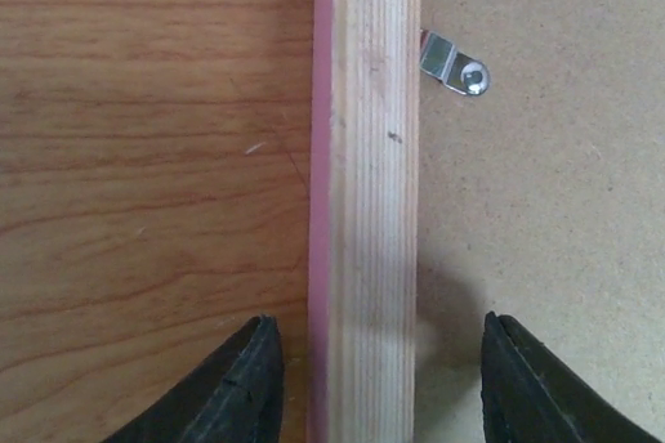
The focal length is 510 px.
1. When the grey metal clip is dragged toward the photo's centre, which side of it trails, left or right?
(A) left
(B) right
B
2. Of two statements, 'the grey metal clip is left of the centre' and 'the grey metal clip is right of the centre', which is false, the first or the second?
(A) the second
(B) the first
B
